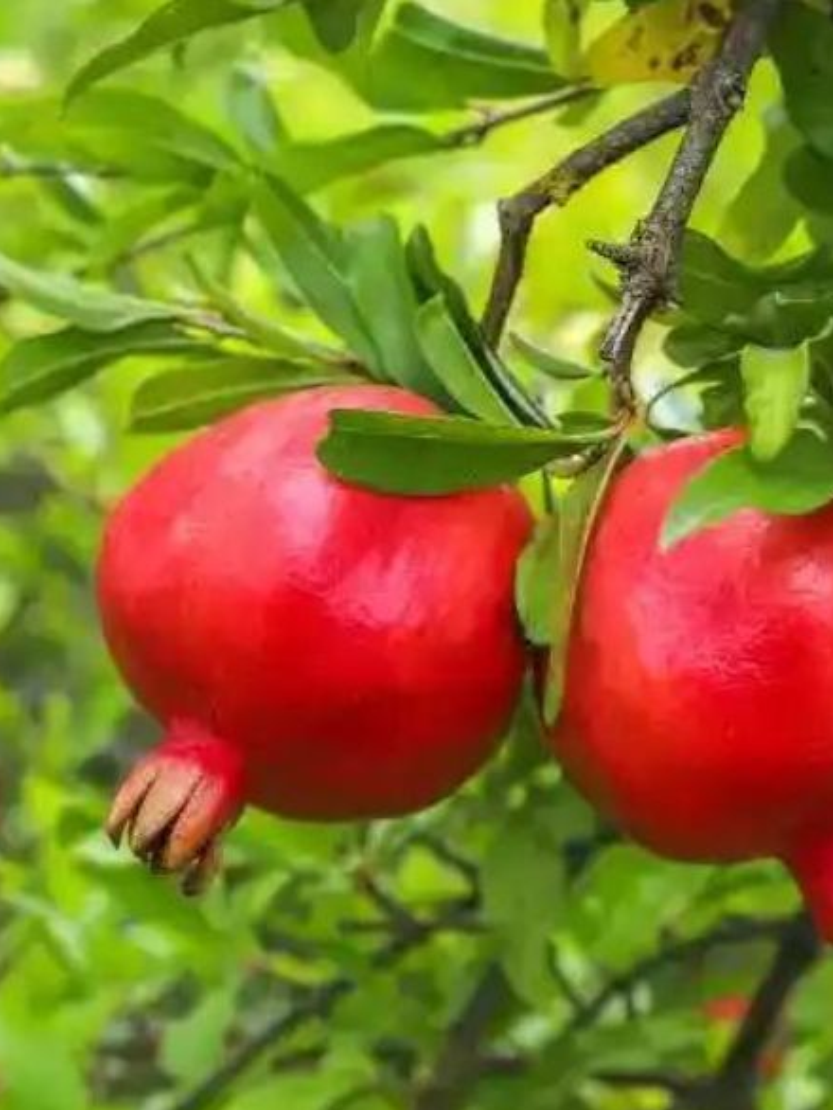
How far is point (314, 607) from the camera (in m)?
1.561
